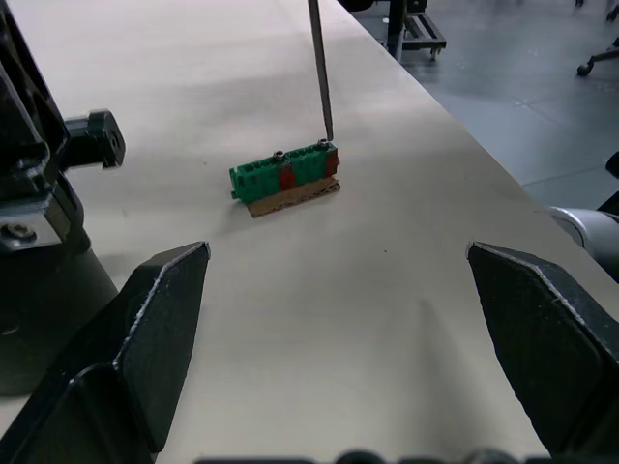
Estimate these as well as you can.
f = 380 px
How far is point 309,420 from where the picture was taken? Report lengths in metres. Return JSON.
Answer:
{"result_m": 0.103}
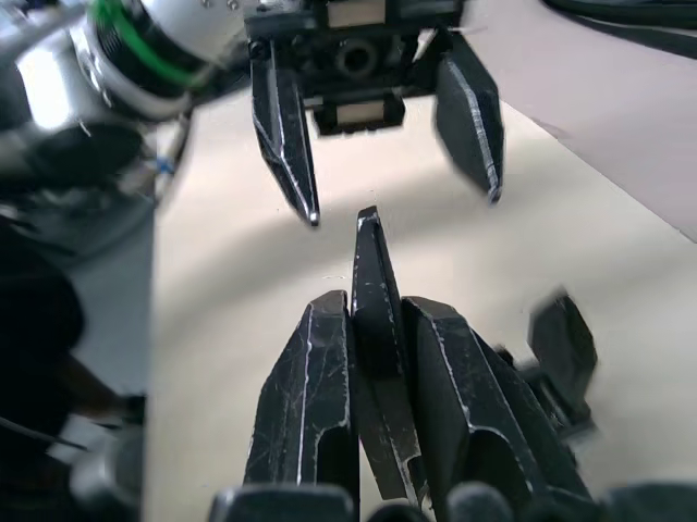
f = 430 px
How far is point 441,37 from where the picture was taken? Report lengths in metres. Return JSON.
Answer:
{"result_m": 0.152}
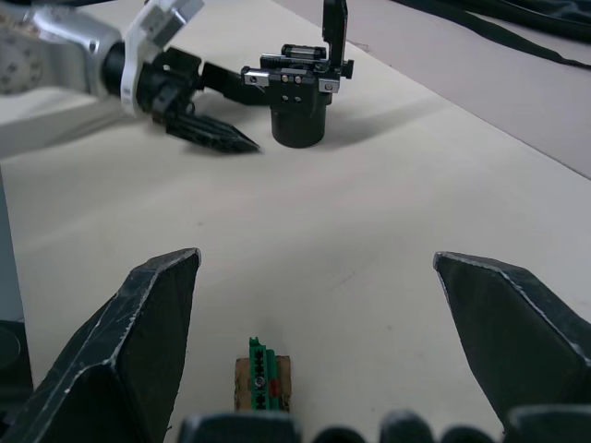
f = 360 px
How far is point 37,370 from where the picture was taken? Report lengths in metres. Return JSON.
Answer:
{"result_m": 0.180}
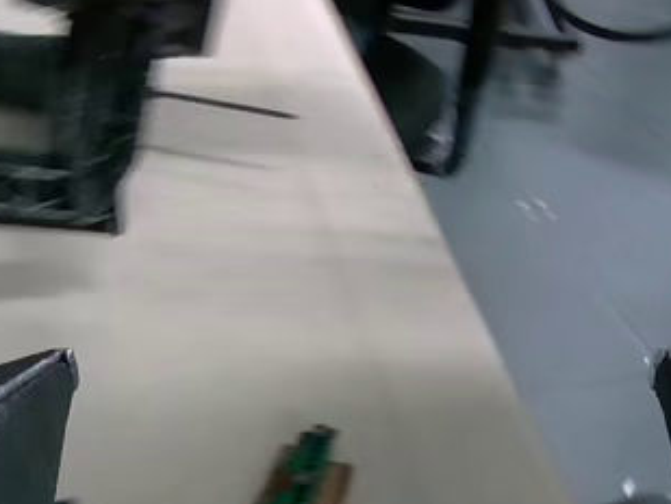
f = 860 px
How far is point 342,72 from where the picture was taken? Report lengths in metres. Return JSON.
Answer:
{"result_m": 0.533}
